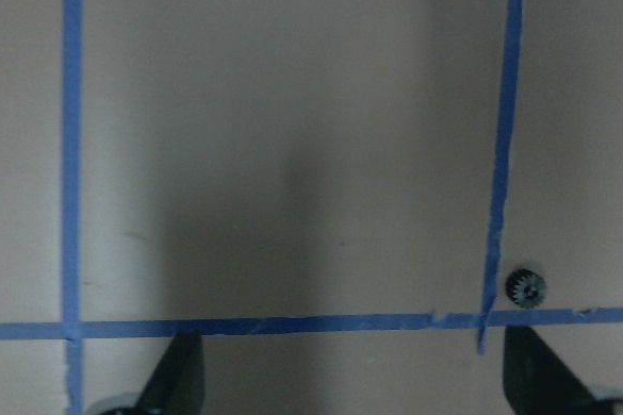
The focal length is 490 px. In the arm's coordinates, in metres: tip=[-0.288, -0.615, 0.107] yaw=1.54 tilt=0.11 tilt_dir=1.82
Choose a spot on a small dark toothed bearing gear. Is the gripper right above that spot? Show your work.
Small dark toothed bearing gear: pixel (525, 286)
Spot straight below the gripper: (312, 241)
Gap right in the picture ≈ 0.130 m
Gap up in the picture ≈ -0.033 m
Picture right, in the arm's axes = (cos(yaw), sin(yaw)) = (cos(1.54), sin(1.54)) = (0.031, 1.000)
Picture up, in the arm's axes = (-sin(yaw), cos(yaw)) = (-1.000, 0.031)
Move = gap right × picture right + gap up × picture up = 0.130 × (0.031, 1.000) + (-0.033) × (-1.000, 0.031) = (0.037, 0.129) m
New position = tip + move = (-0.288, -0.615) + (0.037, 0.129) = (-0.251, -0.486) m
Distance to move = √(0.037² + 0.129²) = 0.134 m
Lined up (within 0.02 m)? 0.134 ≥ 0.02, so no
